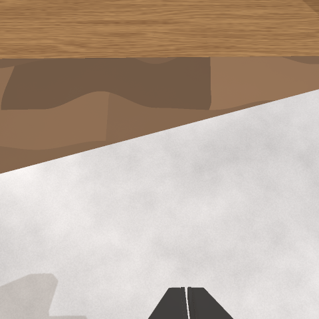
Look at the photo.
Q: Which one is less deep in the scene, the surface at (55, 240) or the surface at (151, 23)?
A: That would be the surface at (55, 240).
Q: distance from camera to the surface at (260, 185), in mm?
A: I'd estimate 223 millimetres.
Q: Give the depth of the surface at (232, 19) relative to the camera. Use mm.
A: It's about 1212 millimetres away.
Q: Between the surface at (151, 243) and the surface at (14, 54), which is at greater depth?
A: The surface at (14, 54), it's more distant.
